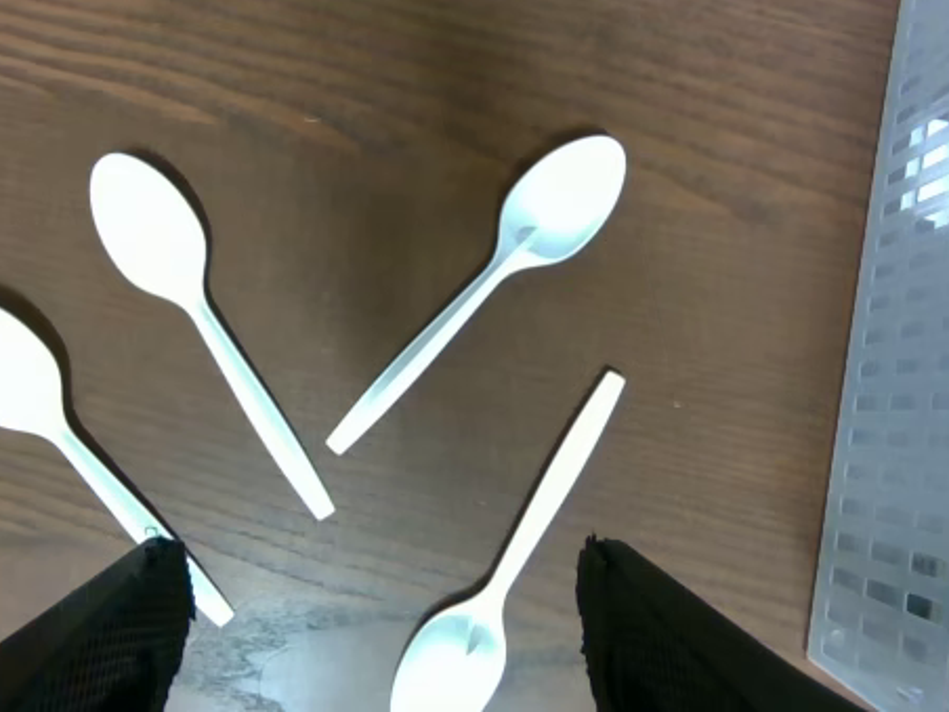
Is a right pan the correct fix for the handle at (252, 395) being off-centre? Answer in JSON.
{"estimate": "no"}
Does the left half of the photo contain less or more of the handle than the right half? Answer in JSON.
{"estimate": "more"}
